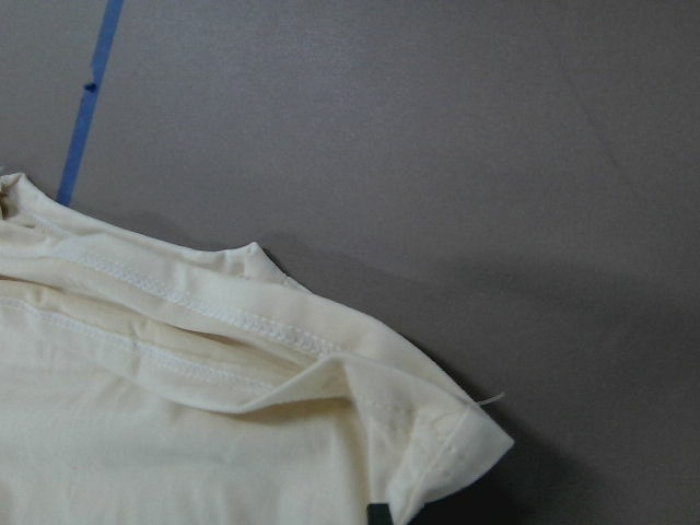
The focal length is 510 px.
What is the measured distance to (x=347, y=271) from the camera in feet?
0.65

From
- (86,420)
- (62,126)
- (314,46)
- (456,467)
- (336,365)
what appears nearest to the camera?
(456,467)

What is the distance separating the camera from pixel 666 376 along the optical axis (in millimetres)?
157

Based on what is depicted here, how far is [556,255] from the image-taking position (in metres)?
0.17

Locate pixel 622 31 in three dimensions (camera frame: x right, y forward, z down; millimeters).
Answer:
(89, 164, -75)

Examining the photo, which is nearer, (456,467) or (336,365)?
(456,467)

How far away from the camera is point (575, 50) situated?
170 mm

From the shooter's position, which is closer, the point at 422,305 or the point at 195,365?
the point at 422,305

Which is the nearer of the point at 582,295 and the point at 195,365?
the point at 582,295

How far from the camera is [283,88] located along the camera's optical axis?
8.32 inches

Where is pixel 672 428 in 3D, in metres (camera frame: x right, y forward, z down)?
(0.100, 0.157, 0.052)

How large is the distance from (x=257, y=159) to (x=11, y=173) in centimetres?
15.5

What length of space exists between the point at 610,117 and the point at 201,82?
168 mm

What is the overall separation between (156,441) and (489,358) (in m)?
0.15

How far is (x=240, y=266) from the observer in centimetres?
21.3

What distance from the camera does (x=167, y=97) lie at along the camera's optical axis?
0.768 ft

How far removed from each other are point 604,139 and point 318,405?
0.453 feet

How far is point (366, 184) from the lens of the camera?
196 millimetres

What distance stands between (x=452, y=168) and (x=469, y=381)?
0.08 meters

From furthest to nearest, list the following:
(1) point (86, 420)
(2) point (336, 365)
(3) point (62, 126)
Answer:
(3) point (62, 126)
(1) point (86, 420)
(2) point (336, 365)

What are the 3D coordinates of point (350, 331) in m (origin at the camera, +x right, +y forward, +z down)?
(0.000, 0.187, 0.026)

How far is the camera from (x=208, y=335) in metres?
0.21

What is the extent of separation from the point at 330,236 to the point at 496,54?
9.0 centimetres
